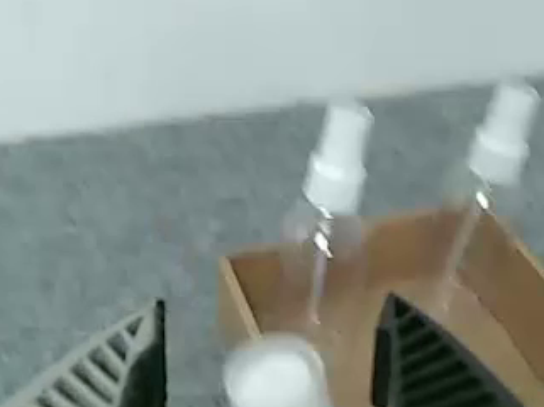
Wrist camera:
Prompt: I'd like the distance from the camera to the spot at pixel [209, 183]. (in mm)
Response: About 544 mm

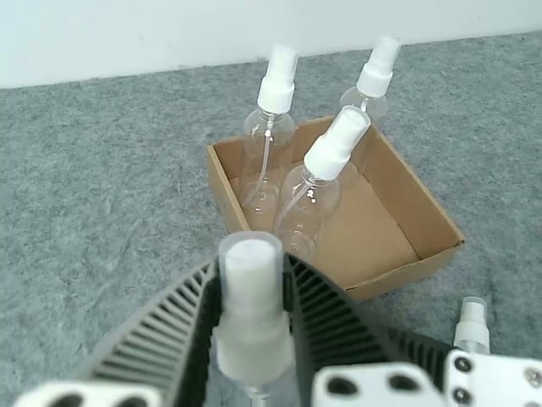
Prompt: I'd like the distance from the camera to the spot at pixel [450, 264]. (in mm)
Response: About 323 mm

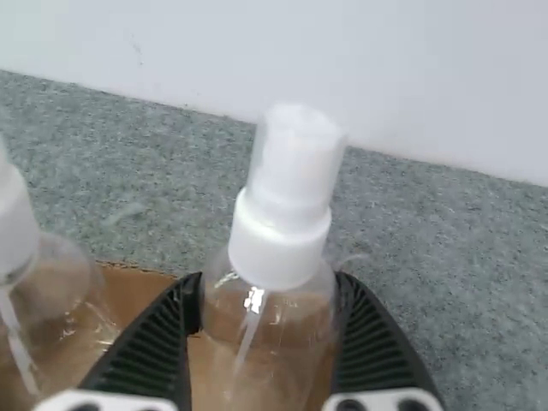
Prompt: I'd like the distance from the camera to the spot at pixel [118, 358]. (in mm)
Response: About 86 mm

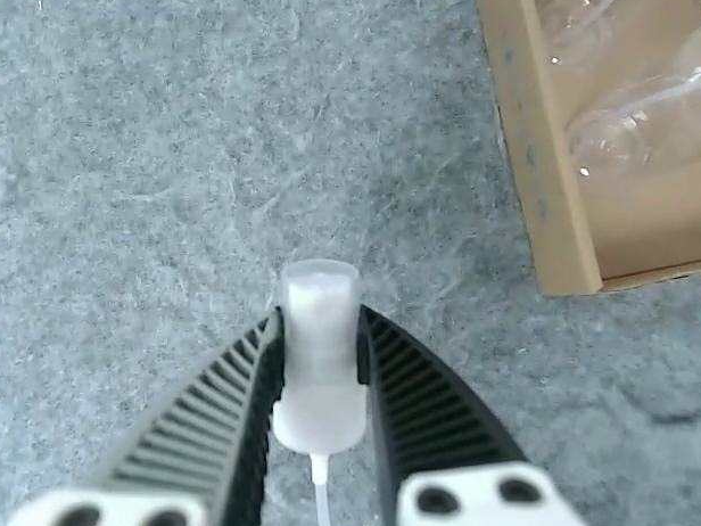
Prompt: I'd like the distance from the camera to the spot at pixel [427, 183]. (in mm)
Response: About 235 mm

